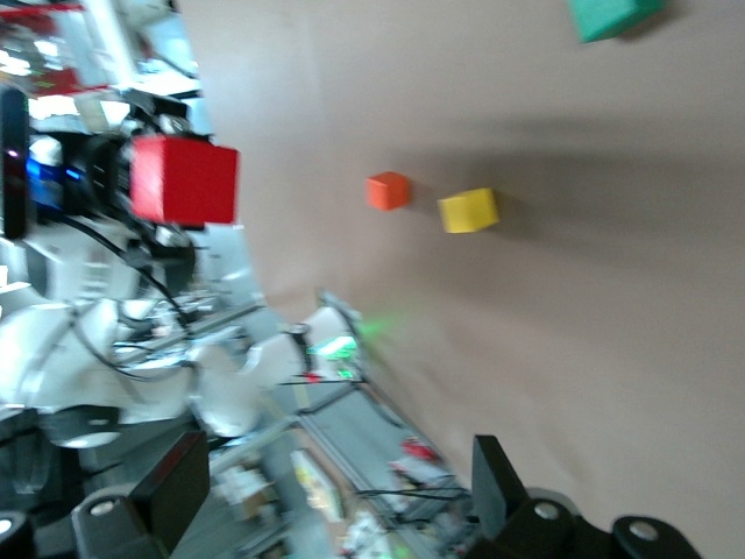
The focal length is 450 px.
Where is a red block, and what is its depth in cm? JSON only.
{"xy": [184, 179], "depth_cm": 29.3}
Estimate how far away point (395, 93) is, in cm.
70.7
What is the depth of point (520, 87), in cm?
52.6
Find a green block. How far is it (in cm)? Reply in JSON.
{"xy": [601, 20], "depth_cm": 37.9}
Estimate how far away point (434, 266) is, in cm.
78.5
